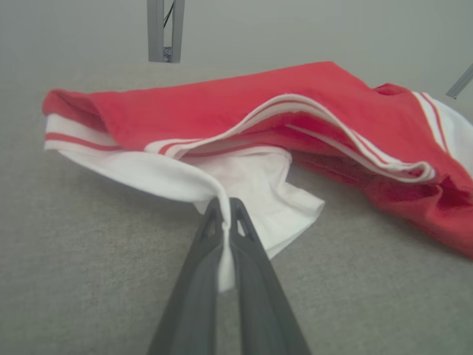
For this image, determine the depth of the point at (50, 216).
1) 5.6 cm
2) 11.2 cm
2)
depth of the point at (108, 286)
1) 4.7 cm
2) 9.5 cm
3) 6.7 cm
2)
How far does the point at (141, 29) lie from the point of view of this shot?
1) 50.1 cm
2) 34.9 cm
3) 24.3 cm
1)
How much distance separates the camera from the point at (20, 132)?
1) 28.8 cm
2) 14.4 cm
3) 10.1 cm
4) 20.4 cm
2)
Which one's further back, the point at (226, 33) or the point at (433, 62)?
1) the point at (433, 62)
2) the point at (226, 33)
1)
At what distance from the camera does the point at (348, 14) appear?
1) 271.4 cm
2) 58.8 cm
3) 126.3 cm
2)
